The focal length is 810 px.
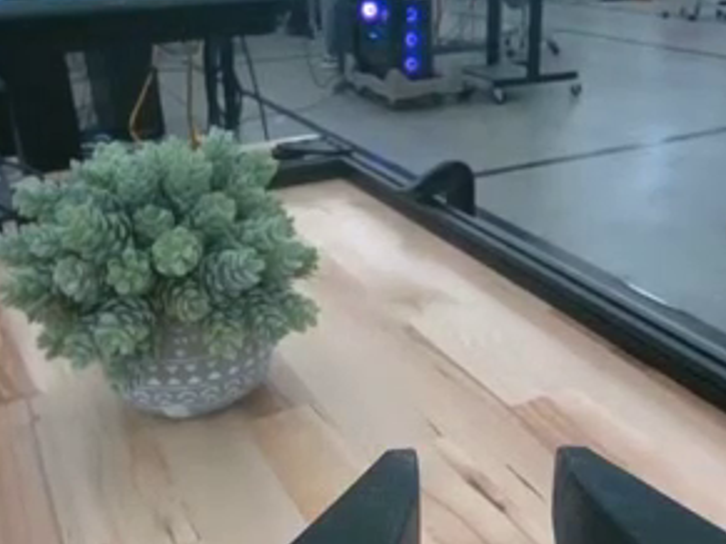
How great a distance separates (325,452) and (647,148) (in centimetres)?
356.9

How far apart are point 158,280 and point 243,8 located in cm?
93.1

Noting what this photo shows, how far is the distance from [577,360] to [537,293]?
9.2 centimetres

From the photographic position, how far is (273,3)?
124.2 cm

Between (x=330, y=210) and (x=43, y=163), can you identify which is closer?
(x=330, y=210)

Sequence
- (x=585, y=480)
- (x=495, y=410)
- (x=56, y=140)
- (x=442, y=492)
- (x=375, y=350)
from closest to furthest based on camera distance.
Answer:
1. (x=585, y=480)
2. (x=442, y=492)
3. (x=495, y=410)
4. (x=375, y=350)
5. (x=56, y=140)

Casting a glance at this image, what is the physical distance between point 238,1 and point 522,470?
0.985 m

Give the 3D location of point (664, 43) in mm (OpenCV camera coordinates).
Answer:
(1917, -1439, 5128)

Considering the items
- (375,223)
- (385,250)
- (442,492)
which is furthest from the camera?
(375,223)

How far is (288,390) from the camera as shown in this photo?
17.88 inches

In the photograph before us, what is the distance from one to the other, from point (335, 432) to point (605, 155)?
3.409 meters

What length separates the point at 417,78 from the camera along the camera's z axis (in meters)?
4.330

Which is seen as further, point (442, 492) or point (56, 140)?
point (56, 140)

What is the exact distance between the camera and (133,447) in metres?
0.409

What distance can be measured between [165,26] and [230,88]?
0.404 meters

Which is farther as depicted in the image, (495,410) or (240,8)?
(240,8)

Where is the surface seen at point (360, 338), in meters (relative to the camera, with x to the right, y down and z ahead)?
(-0.001, 0.042, 0.508)

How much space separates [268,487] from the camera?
37.5 centimetres

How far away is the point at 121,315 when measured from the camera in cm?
36.2

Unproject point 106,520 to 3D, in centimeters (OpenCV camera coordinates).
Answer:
(-11.5, 11.1, 35.9)

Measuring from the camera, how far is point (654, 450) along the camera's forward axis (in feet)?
1.278

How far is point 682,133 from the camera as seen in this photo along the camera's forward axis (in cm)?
387.1

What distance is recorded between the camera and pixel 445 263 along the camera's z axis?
2.014 ft
